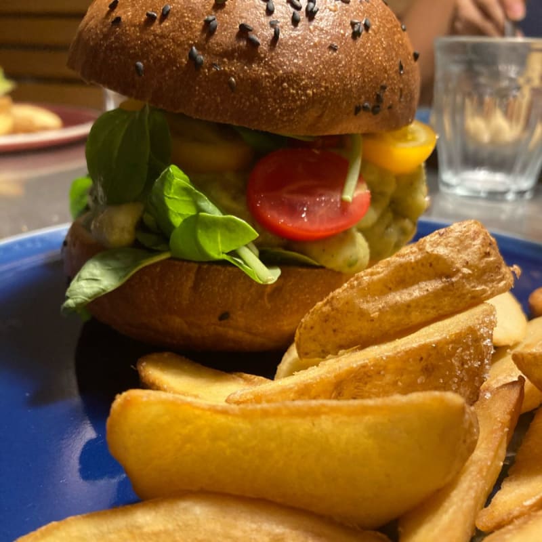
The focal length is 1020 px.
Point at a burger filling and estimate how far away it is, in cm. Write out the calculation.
Pixel: (242, 196)
Edges: (72, 201), (424, 190)
Span in pixels = √((424 - 72)² + (201 - 190)²) = 352 px
Physical span ≈ 9.6 cm
Distance from the camera = focal length × physical span / span in pixels = 1020 × 9.6 / 352 = 27.8 cm
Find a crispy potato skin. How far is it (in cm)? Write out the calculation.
Pixel: (407, 291)
Edges: (295, 344), (496, 248)
Span in pixels = √((496 - 295)² + (344 - 248)²) = 223 px
Physical span ≈ 5.1 cm
Distance from the camera = focal length × physical span / span in pixels = 1020 × 5.1 / 223 = 23.3 cm
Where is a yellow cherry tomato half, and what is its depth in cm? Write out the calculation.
Pixel: (400, 148)
Edges: (363, 155), (435, 140)
Span in pixels = √((435 - 363)² + (155 - 140)²) = 74 px
Physical span ≈ 2.1 cm
Distance from the camera = focal length × physical span / span in pixels = 1020 × 2.1 / 74 = 28.9 cm
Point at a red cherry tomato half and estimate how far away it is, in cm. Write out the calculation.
Pixel: (303, 194)
Edges: (248, 185), (368, 205)
Span in pixels = √((368 - 248)² + (205 - 185)²) = 122 px
Physical span ≈ 3.3 cm
Distance from the camera = focal length × physical span / span in pixels = 1020 × 3.3 / 122 = 27.6 cm
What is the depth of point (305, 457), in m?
0.203
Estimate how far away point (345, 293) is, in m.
0.235
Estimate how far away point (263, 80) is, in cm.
26.2
